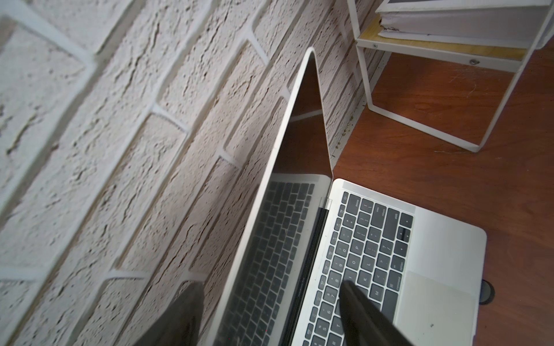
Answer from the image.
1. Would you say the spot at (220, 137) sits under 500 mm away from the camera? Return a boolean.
true
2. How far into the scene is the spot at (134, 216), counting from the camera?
around 214 mm
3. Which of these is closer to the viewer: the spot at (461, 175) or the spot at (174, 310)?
the spot at (174, 310)
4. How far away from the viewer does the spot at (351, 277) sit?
around 264 mm
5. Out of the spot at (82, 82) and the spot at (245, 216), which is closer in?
the spot at (82, 82)
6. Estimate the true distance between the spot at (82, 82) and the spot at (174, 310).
around 188 mm
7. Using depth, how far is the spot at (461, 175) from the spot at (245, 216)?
around 364 mm
